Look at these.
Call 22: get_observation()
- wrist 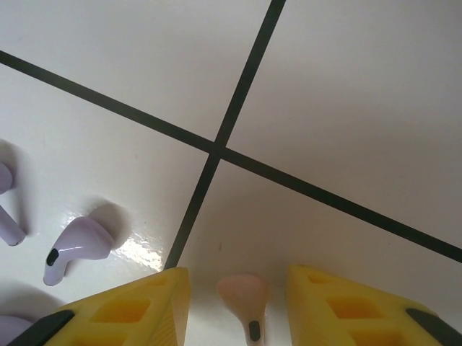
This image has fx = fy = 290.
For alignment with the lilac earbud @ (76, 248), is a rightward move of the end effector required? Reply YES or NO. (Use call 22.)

NO

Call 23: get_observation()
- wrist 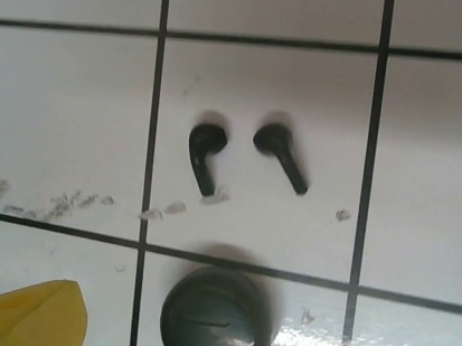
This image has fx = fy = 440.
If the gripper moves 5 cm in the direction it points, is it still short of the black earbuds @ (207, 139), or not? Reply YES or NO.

YES

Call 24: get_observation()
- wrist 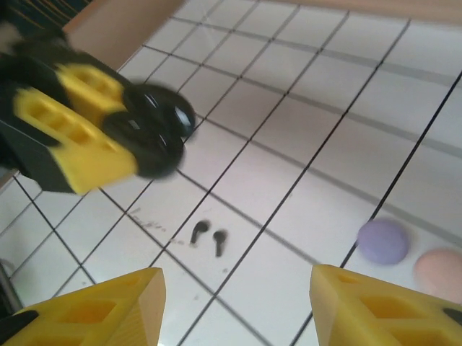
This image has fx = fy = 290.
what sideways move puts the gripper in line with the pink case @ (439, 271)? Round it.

right: 19 cm

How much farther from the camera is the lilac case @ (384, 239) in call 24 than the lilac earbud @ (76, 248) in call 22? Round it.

20 cm

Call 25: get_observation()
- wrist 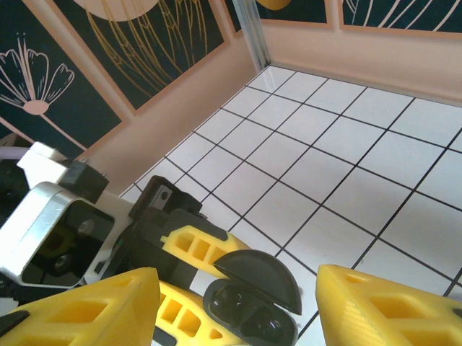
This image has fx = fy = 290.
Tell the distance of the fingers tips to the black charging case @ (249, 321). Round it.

5 cm

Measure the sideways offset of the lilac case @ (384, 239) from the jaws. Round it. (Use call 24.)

right: 16 cm

